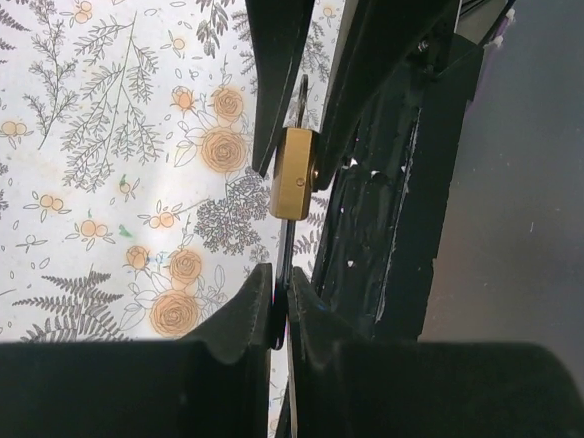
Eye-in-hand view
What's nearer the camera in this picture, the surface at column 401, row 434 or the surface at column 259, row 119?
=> It's the surface at column 401, row 434.
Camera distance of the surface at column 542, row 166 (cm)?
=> Close to 46.9 cm.
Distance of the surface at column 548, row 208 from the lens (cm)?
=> About 47.0 cm from the camera.
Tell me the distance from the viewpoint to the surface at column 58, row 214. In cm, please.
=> That's 30.1 cm.
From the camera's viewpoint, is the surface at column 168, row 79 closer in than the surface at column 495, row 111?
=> yes
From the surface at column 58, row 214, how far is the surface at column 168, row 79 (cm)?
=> ~14.2 cm
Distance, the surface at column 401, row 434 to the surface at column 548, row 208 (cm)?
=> Around 53.2 cm, point to point.
